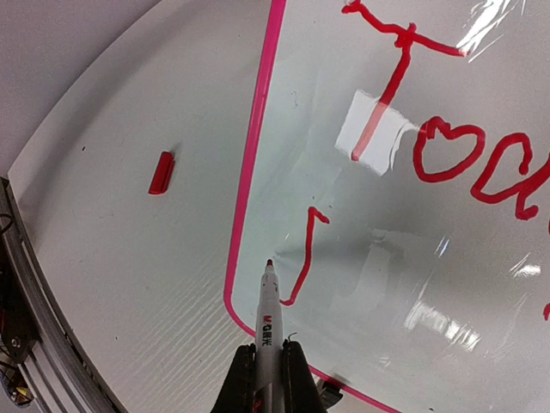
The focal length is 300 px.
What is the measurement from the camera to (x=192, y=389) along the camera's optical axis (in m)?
0.214

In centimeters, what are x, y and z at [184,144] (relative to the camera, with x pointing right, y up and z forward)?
(-8.5, 6.1, 28.0)

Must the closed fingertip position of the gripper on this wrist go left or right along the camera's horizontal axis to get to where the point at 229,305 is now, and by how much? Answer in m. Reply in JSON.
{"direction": "left", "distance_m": 0.028}

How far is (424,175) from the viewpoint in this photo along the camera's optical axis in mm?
100

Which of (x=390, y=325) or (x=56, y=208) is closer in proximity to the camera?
(x=390, y=325)

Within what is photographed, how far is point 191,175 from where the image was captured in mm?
269

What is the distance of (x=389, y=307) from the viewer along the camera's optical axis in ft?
0.430

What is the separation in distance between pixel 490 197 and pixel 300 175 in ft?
0.263

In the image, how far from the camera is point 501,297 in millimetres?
97

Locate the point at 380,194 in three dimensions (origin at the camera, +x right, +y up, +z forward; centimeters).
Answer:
(4.4, 0.5, 11.3)

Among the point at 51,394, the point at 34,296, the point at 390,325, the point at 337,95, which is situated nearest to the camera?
the point at 337,95

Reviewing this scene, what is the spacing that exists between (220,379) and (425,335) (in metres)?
0.166

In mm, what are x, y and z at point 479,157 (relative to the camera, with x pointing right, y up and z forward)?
(75, 17, 86)

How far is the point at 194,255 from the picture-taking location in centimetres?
24.6

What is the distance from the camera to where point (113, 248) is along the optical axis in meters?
0.265

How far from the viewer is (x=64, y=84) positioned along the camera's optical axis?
35.9 centimetres

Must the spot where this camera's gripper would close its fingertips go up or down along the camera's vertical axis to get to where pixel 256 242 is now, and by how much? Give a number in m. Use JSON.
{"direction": "up", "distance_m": 0.033}

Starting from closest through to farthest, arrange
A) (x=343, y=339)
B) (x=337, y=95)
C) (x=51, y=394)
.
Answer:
(x=337, y=95), (x=343, y=339), (x=51, y=394)

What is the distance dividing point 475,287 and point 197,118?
27.5 cm

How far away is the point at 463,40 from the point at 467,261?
8.5 cm

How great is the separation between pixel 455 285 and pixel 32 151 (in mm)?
518

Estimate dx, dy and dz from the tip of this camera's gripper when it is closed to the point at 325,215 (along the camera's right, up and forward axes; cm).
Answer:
(2.6, 4.8, 3.8)

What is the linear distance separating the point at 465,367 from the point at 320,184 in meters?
0.127

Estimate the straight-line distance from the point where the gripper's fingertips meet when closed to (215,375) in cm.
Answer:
15.5

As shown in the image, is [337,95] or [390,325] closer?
[337,95]

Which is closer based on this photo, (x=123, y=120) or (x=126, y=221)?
(x=126, y=221)

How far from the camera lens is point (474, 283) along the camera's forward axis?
0.103 metres
